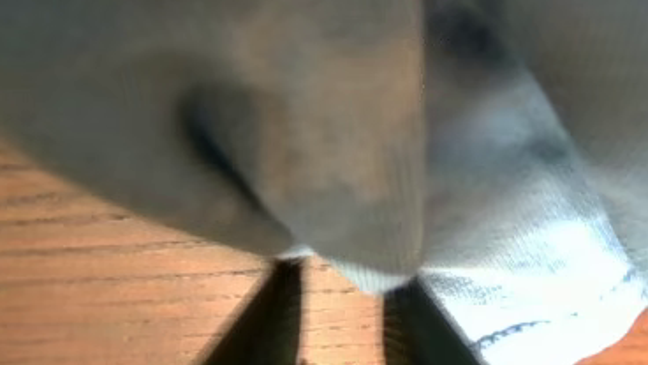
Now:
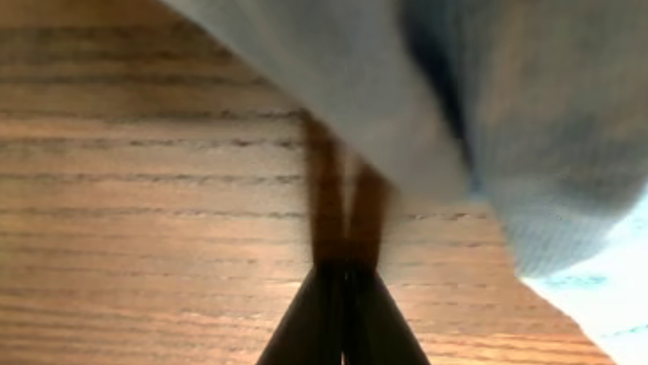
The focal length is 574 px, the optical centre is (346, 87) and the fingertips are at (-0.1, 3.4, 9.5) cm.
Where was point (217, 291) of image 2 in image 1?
[120, 352]
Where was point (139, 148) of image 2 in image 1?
[25, 227]
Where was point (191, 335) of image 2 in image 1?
out of view
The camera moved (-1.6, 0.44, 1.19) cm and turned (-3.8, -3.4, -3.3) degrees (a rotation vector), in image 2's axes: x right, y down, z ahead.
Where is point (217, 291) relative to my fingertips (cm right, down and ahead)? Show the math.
Match in image 1: (120, 352)
Lens distortion: small
With the camera's turn undone = (120, 352) rotated by (3.8, 3.4, 3.3) degrees = (151, 290)
Parallax in x = 151 − 217 = -66 px
Pixels from centre = 151 − 346 = -195 px
Depth = (focal length × move right − pixels from centre × move ahead) ÷ parallax = (574 × (-1.6) − (-195) × 1.19) ÷ (-66) = (-918.4 − (-232.05)) ÷ (-66) = -686.35 ÷ (-66) = 10.4 cm
Right of the camera = (x − centre x) × depth ÷ focal length = (217 − 346) × 10.4 ÷ 574 = -2.3 cm
Down from the camera = (y − centre y) × depth ÷ focal length = (291 − 87) × 10.4 ÷ 574 = 3.7 cm
From the fingertips = (right, down, depth) − fingertips = (-2.3, 3.7, 10.4) − (-0.1, 3.4, 9.5) = (-2.2, 0.3, 0.9) cm
Is that point where the fingertips would close? maybe
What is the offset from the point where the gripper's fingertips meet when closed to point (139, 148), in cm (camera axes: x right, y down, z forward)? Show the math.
Match in image 1: (25, 227)
Lens distortion: small
With the camera's turn undone = (25, 227) rotated by (3.8, 3.4, 3.3) degrees = (66, 167)
Parallax in x = 66 − 139 = -73 px
Pixels from centre = 66 − 346 = -280 px
Depth = (focal length × move right − pixels from centre × move ahead) ÷ parallax = (574 × (-1.6) − (-280) × 1.19) ÷ (-73) = (-918.4 − (-333.2)) ÷ (-73) = -585.2 ÷ (-73) = 8.0 cm
Right of the camera = (x − centre x) × depth ÷ focal length = (139 − 346) × 8.0 ÷ 574 = -2.9 cm
Down from the camera = (y − centre y) × depth ÷ focal length = (148 − 87) × 8.0 ÷ 574 = 0.9 cm
From the fingertips = (right, down, depth) − fingertips = (-2.9, 0.9, 8.0) − (-0.1, 3.4, 9.5) = (-2.8, -2.5, -1.5) cm
Is that point where the fingertips would close? no
